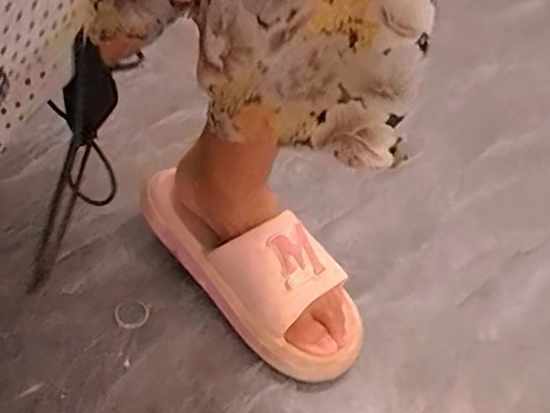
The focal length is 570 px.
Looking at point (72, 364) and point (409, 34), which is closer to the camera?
point (409, 34)

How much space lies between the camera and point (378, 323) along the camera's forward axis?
552 mm

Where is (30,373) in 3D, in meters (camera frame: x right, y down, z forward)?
(-0.213, 0.145, 0.453)

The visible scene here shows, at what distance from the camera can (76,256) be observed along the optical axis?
56.1 centimetres

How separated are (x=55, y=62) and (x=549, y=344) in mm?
486

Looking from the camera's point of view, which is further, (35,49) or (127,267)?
(127,267)

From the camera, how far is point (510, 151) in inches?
29.62

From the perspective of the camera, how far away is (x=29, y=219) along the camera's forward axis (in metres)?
0.578

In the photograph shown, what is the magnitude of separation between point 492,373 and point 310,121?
29.9 cm

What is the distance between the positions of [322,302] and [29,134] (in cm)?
42.2

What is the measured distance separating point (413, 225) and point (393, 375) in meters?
0.197

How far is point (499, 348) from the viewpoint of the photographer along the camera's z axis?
1.774 ft

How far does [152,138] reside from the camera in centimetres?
70.6

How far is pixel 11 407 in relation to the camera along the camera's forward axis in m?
0.430

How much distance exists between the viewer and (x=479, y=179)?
71.6 cm

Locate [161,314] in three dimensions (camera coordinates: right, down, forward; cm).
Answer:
(-10.9, 10.3, 51.9)

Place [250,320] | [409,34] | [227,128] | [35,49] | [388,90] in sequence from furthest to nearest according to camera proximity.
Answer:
1. [250,320]
2. [227,128]
3. [388,90]
4. [409,34]
5. [35,49]

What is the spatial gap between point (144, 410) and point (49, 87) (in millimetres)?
275

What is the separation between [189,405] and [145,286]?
5.37 inches

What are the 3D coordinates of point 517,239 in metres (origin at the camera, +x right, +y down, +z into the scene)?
(0.248, 0.041, 0.646)

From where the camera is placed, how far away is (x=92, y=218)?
1.988ft

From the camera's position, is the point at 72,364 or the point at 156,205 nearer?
the point at 72,364

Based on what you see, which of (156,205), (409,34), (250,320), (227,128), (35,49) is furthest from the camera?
(156,205)
